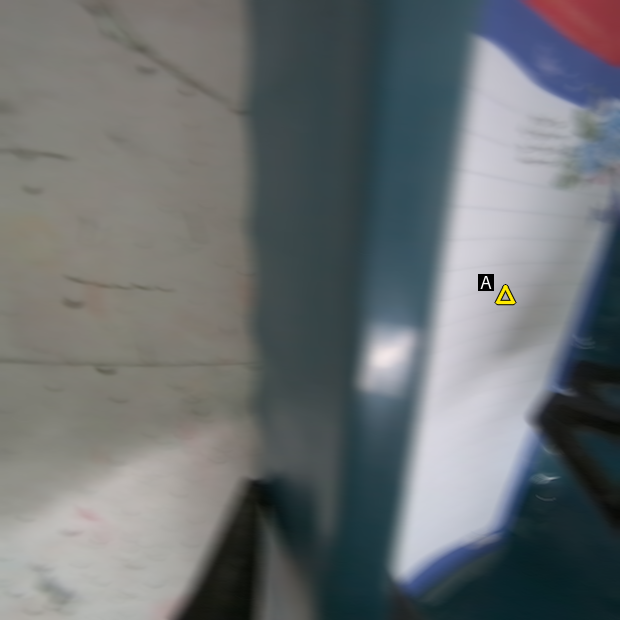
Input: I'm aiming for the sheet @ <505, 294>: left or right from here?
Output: Measured against the claw, the sheet @ <505, 294> lies right.
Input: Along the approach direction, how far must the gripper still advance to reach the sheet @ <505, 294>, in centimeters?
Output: Ignoring sideways offset, the sheet @ <505, 294> is ahead of the fingertips along the gripper's axis by 5.0 centimeters.
